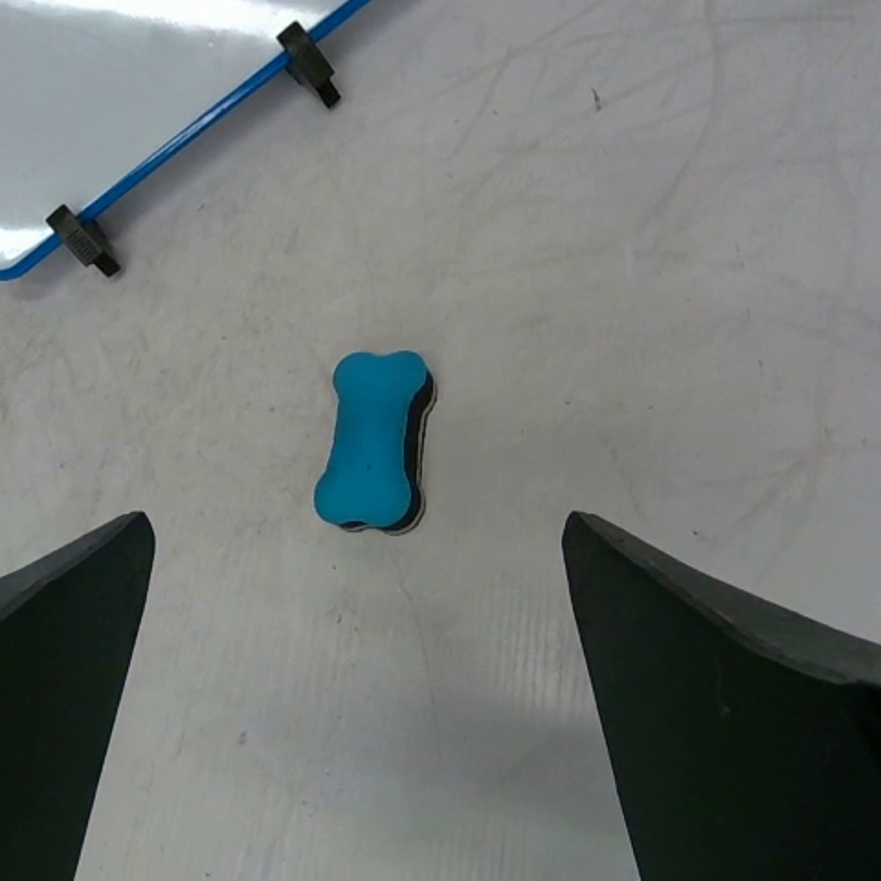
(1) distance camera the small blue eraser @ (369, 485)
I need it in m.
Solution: About 0.27 m
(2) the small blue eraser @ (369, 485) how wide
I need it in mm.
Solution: About 35 mm
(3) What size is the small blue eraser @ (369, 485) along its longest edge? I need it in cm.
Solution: About 7 cm
